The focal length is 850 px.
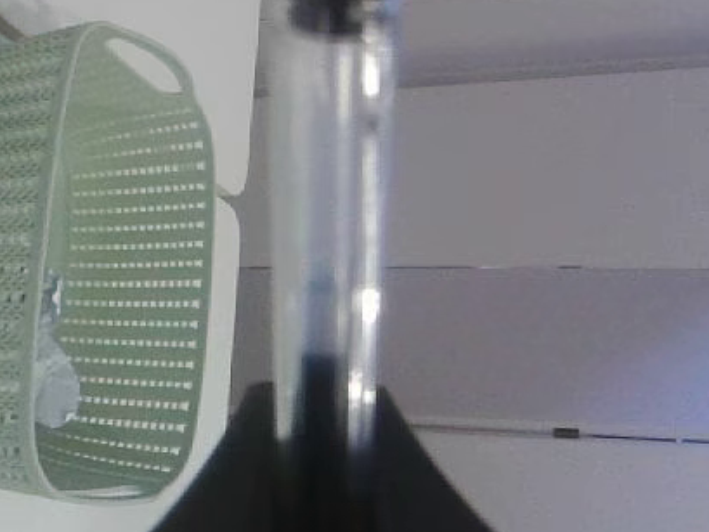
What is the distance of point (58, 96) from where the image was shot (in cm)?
33.7

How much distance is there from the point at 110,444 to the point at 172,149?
163mm

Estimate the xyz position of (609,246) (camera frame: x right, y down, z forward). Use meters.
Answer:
(0.516, -0.040, 1.774)

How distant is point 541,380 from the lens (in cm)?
162.9

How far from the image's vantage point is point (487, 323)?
5.714ft

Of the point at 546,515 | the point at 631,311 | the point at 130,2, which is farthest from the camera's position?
the point at 631,311

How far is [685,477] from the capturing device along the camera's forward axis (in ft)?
4.89

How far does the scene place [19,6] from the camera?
1.490 feet

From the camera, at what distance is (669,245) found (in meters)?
1.75

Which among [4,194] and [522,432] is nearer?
[4,194]

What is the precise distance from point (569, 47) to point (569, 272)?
1.495 feet

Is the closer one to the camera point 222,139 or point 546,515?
point 222,139

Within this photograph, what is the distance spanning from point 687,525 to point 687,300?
17.01 inches

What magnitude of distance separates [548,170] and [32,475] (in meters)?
1.58

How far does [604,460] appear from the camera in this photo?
5.014 ft

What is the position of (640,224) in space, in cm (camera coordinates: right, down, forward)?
(57.2, -8.5, 175.4)

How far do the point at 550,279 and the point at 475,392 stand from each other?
311 mm

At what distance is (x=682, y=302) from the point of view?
1.69 meters

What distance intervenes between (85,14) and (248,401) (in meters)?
0.47

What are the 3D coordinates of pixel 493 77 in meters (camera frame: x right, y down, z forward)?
(0.292, -0.400, 1.808)

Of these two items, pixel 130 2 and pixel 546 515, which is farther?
pixel 546 515

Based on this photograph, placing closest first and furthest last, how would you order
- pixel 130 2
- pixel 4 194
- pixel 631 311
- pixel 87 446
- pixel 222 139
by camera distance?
pixel 4 194 → pixel 87 446 → pixel 130 2 → pixel 222 139 → pixel 631 311

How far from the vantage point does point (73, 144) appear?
47.0cm
